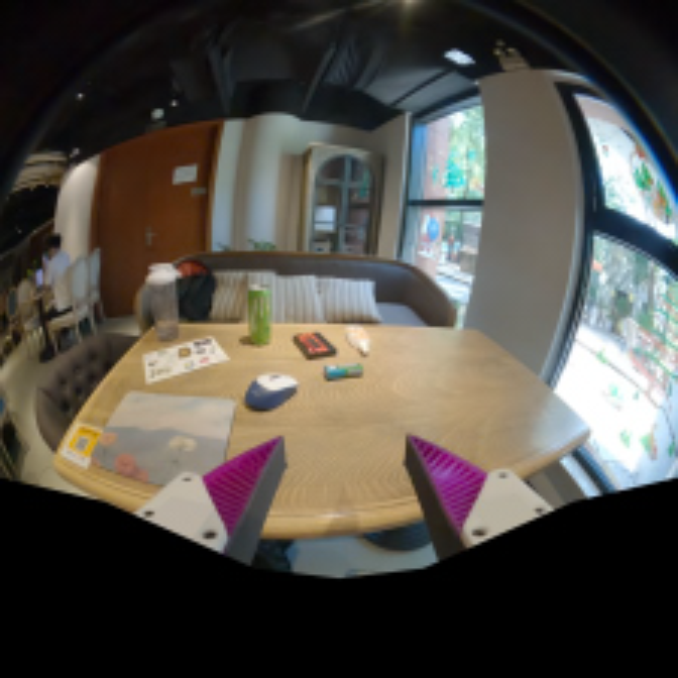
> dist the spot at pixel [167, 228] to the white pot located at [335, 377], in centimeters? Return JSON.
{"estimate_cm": null}
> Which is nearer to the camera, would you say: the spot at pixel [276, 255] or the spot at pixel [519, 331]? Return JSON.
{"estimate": "spot at pixel [519, 331]"}
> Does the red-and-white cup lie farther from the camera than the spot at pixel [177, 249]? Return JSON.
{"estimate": null}
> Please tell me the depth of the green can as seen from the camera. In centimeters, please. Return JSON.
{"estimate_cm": 64}
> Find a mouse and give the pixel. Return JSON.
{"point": [273, 388]}
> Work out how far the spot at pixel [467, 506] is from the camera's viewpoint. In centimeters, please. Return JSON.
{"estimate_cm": 7}
